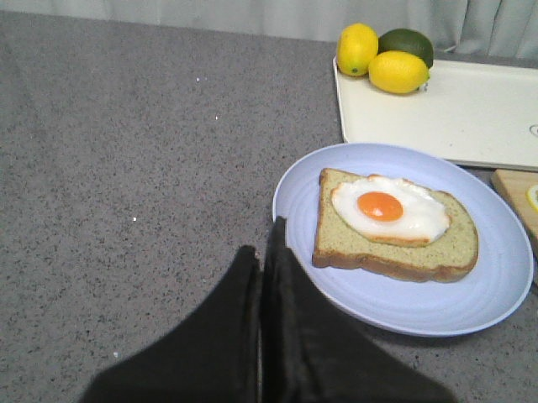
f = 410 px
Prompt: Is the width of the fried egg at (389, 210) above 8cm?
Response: yes

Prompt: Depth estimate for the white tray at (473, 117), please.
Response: Somewhere near 56.6cm.

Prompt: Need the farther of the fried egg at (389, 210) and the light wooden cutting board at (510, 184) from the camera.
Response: Probably the light wooden cutting board.

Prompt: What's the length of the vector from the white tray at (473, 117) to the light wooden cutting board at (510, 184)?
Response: It's about 15.5cm.

